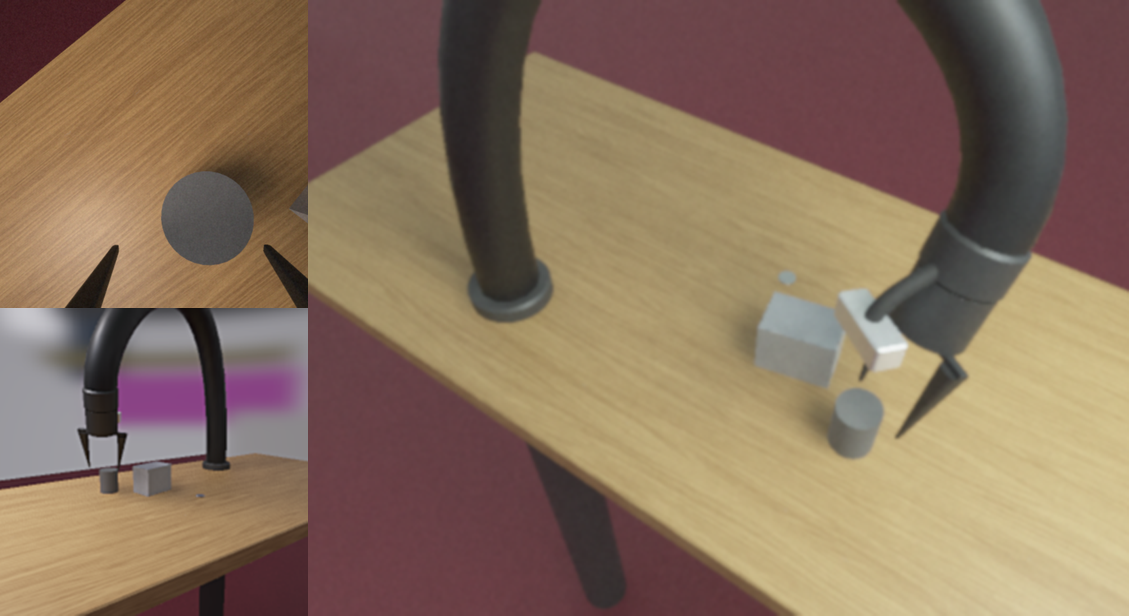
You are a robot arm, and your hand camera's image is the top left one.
The distance between the lens and the cylinder located at (207, 218) is 0.103 m.
Between the spot at pixel (17, 293) and the spot at pixel (284, 263), the more distant from the lens is the spot at pixel (17, 293).
The camera sees the spot at pixel (307, 96) at a depth of 0.149 m.
The camera's distance to the spot at pixel (117, 108) comes out to 0.174 m.
The range from the camera to the spot at pixel (252, 91) is 0.157 m.
